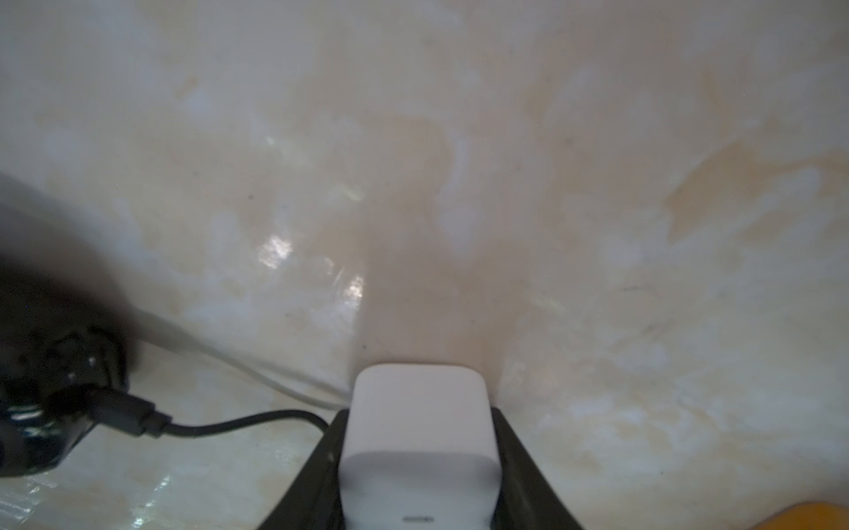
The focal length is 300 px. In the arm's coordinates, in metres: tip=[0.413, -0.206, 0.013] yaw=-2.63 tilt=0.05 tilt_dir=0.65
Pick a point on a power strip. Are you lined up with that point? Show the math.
Power strip: pixel (415, 427)
Going straight down, the gripper lands at: (420, 426)
Gap right in the picture ≈ -0.001 m
Gap up in the picture ≈ 0.021 m
Picture right, in the arm's axes = (cos(yaw), sin(yaw)) = (cos(-2.63), sin(-2.63)) = (-0.872, -0.490)
Picture up, in the arm's axes = (-sin(yaw), cos(yaw)) = (0.490, -0.872)
Move = gap right × picture right + gap up × picture up = -0.001 × (-0.872, -0.490) + 0.021 × (0.490, -0.872) = (0.011, -0.018) m
Goal = tip + move = (0.413, -0.206) + (0.011, -0.018) = (0.424, -0.224) m
Length of the move = √(0.011² + (-0.018)²) = 0.021 m
Lined up (within 0.02 m)? 0.021 ≥ 0.02, so no
